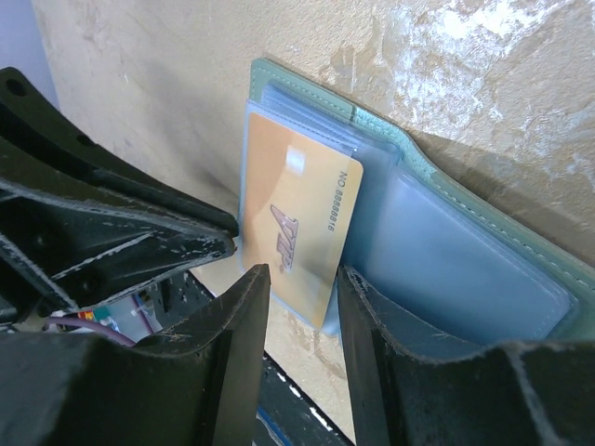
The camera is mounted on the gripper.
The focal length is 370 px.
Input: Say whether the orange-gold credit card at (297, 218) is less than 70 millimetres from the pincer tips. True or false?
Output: True.
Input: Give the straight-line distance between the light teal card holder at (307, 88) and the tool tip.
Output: approx 2.9 inches
